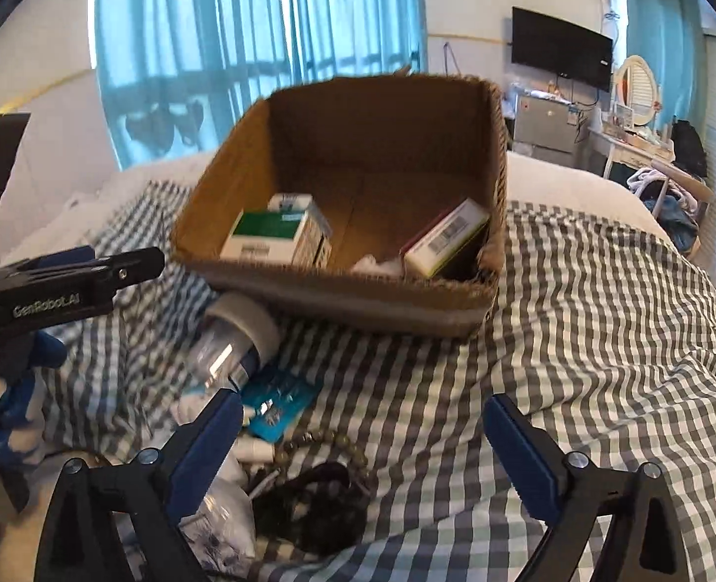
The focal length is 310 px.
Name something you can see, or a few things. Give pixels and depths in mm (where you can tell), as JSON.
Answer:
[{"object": "grey lid", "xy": [256, 319], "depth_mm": 248}, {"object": "checked cloth", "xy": [587, 321], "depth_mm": 235}, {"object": "cardboard box", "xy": [335, 296], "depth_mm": 221}, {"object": "wall screen", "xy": [560, 49]}, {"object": "bead bracelet", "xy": [321, 439]}, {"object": "green-and-white carton", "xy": [266, 237], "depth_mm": 287}]

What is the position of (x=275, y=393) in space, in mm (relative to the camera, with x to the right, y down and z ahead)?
(-72, 88, 249)

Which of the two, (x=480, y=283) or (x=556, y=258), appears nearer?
(x=480, y=283)

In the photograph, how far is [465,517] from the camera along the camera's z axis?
11.5 cm

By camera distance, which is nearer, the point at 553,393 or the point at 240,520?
the point at 240,520

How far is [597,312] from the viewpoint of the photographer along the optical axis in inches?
9.42

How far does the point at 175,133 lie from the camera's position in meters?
0.963

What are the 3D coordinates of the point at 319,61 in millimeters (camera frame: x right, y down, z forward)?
(-279, -1642, 1722)

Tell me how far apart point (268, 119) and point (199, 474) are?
0.358 meters

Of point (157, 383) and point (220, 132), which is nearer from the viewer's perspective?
point (157, 383)

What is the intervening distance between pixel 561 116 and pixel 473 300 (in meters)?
1.755

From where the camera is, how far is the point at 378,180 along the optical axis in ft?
1.226

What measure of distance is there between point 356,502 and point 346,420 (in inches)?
2.75

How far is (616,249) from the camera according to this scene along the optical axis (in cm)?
26.6

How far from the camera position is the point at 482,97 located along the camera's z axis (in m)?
0.234

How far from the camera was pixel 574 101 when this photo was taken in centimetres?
131.0

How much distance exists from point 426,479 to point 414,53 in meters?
2.232

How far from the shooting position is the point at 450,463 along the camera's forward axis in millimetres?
164
